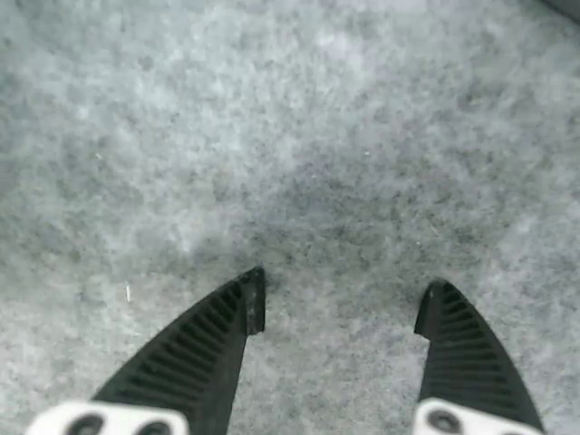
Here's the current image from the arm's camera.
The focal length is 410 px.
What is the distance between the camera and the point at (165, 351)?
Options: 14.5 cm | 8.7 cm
8.7 cm
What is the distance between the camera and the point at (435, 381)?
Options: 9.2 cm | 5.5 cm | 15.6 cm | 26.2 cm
9.2 cm
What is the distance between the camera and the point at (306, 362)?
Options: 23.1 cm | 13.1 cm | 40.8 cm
13.1 cm
